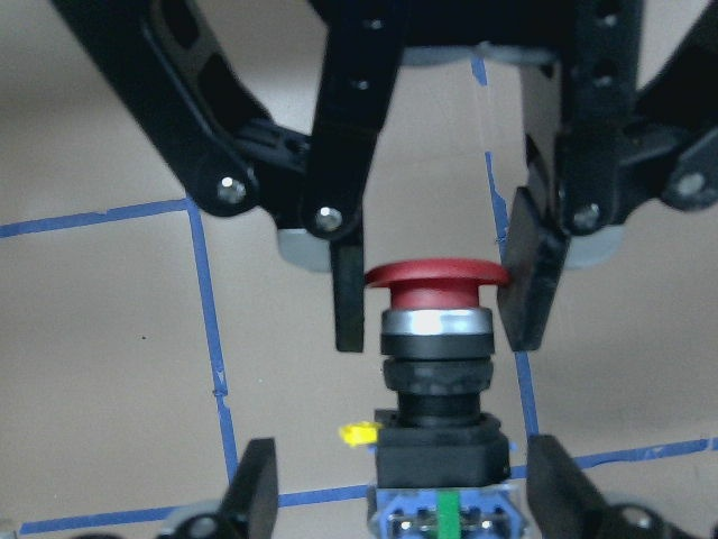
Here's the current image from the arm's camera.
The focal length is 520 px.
Query: From this vantage point, how far off is the point at (14, 444)?
Result: 42.5 cm.
Query: Depth-wise, the point at (174, 231) or the point at (181, 171): which comes first?
Result: The point at (181, 171) is nearer the lens.
Query: For this image, determine the depth of the point at (610, 195).
Result: About 9.9 cm from the camera.
Query: distance from camera to the point at (337, 510)?
Result: That's 41.2 cm.
Query: Can you tell how far the point at (683, 237) is from the camera?
Result: Roughly 39.9 cm from the viewpoint.
Query: So how far away from us is the point at (512, 168) in this picture?
Result: 40.4 cm.
Query: What's the spatial distance between the point at (337, 510) and the point at (174, 231)?
Result: That's roughly 25.6 cm.
Query: Length of the straight line joining the point at (181, 171) and the point at (683, 237)?
Result: Straight line: 41.3 cm.
